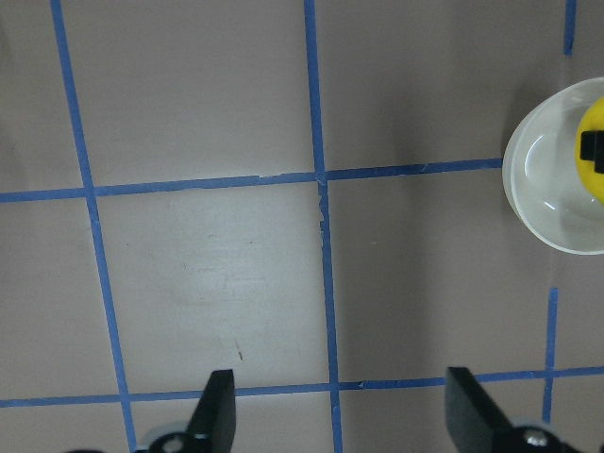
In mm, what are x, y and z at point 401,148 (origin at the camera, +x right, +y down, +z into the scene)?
(97, -80, 437)

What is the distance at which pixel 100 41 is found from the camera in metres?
0.418

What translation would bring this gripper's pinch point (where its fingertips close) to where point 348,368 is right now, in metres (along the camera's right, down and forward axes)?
(0.037, 0.100, 0.331)

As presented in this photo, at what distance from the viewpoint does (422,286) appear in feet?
1.537

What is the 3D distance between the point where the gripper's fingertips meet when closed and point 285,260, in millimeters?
306

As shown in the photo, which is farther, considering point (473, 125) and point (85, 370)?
point (85, 370)

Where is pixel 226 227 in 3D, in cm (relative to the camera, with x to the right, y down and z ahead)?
(-8.1, 0.0, 45.7)

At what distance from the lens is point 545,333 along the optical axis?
1.571 feet

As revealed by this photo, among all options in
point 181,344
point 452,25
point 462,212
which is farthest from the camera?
point 181,344

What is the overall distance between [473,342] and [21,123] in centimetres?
52.5

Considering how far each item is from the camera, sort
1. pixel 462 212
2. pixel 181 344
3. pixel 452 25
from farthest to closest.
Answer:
pixel 181 344
pixel 462 212
pixel 452 25

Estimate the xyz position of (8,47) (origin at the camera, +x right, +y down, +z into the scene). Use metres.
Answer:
(-0.287, -0.175, 0.420)

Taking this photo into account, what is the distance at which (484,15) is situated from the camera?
40.9 centimetres

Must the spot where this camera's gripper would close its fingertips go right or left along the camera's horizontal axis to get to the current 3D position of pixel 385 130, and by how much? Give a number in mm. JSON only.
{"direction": "right", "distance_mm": 68}

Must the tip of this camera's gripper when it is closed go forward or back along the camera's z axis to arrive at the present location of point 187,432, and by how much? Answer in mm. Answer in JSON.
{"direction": "back", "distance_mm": 47}

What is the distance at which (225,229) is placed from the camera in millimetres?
457

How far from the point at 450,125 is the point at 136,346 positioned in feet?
1.343

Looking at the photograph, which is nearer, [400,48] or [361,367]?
[400,48]

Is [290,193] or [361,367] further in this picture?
[361,367]

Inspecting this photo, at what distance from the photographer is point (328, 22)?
41.2 centimetres

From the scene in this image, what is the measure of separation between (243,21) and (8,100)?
246mm

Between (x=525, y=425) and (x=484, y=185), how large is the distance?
0.286 meters

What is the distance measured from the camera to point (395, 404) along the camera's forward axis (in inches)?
19.68

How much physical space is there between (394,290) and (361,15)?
0.905 feet

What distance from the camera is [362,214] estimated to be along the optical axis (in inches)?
17.79

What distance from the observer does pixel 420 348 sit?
484 millimetres

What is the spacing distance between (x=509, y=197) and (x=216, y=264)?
0.967 feet
